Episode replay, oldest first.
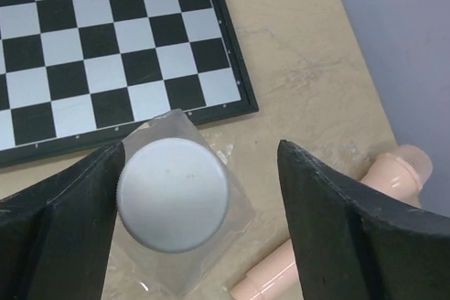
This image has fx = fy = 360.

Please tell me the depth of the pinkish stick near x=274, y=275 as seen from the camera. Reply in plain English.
30.9cm from the camera.
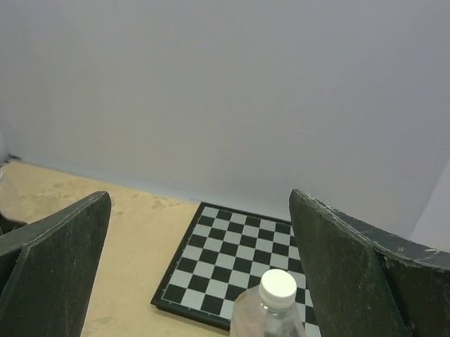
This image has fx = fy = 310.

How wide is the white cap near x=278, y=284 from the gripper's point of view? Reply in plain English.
Approximately 4.0cm.
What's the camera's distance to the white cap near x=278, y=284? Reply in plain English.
Approximately 34.1cm.
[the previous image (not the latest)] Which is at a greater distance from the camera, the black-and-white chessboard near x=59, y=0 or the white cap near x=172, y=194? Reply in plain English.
I think the black-and-white chessboard.
